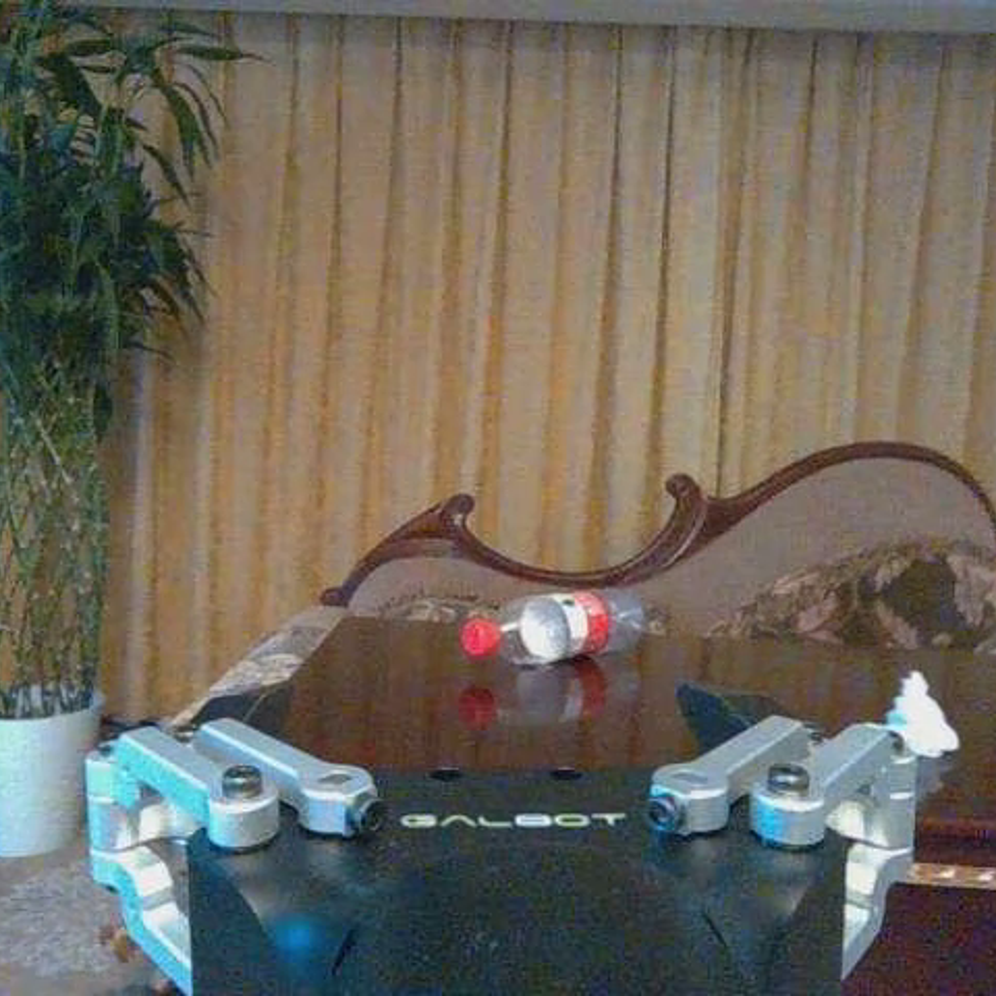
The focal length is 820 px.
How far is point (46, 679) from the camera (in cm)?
207.6
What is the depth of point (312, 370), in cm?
261.6
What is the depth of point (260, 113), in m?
2.571
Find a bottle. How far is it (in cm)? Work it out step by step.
Location: (550, 627)
Opposite edges: (546, 594), (559, 661)
Apparent size = √((559 − 546)² + (661 − 594)²) = 68 px
True size ≈ 6.3 cm
Depth = focal length × true size ÷ apparent size = 820 × 6.3 ÷ 68 = 76.0 cm
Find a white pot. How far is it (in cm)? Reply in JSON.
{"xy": [23, 762], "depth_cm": 190.8}
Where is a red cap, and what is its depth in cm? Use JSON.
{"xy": [480, 633], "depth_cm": 70.3}
